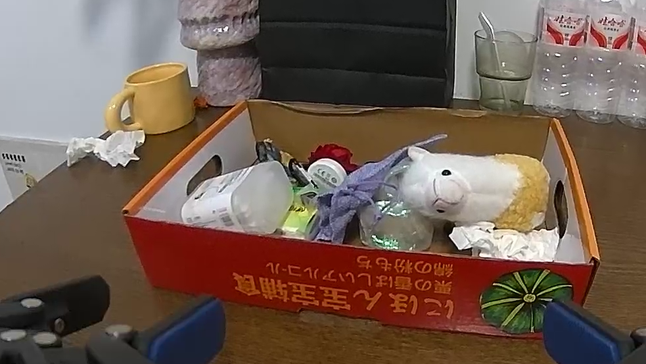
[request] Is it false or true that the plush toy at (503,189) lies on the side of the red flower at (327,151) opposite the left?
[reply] True.
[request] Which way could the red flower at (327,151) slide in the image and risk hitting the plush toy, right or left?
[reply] Right.
